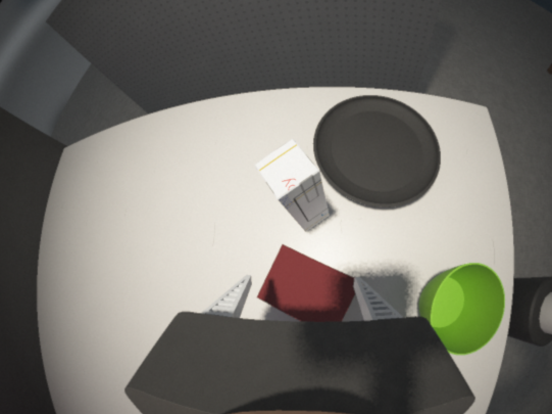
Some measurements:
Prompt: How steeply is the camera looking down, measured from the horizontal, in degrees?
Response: roughly 67 degrees

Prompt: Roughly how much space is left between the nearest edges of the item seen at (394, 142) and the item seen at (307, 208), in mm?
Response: roughly 19 mm

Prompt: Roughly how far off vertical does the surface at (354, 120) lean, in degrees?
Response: roughly 89 degrees

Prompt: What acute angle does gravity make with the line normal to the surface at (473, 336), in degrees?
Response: roughly 82 degrees

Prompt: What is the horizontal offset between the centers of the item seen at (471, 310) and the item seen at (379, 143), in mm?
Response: roughly 184 mm

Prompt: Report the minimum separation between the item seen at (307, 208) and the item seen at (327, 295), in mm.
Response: roughly 21 mm

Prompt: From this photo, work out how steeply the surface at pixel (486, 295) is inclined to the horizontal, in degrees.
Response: roughly 80 degrees

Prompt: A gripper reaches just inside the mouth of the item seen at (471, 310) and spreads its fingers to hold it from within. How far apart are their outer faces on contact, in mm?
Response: roughly 74 mm

